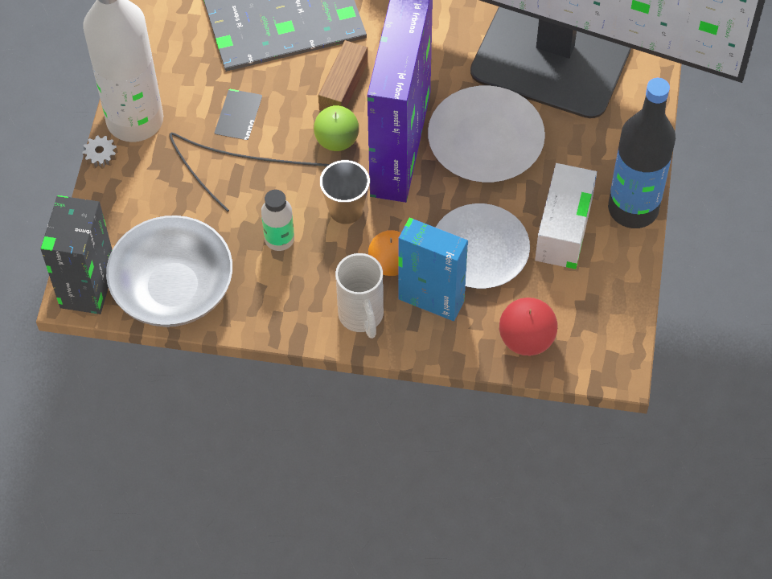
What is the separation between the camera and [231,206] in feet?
8.958

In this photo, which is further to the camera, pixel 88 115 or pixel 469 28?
pixel 88 115

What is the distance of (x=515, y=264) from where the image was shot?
104.79 inches

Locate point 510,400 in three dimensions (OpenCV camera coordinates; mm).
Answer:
(239, 213, 3537)

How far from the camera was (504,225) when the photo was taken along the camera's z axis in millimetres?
2697

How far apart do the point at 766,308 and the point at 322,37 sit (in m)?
1.220

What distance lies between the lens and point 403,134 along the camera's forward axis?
8.457 feet

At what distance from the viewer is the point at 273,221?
2624 millimetres

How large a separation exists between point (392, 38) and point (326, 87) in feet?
0.833

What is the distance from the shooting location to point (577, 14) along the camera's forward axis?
8.968ft

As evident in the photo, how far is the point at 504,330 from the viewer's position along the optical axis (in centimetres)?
256.2

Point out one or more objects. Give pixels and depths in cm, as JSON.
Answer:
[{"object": "mug", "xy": [359, 293], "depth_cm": 252.8}]

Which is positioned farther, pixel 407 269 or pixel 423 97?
pixel 423 97

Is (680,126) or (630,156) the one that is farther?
(680,126)

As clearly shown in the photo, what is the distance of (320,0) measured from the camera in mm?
2908

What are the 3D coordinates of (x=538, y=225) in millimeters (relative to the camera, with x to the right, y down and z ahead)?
(225, -94, 2710)

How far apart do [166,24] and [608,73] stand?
0.698m

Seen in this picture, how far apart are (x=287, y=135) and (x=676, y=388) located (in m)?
1.120
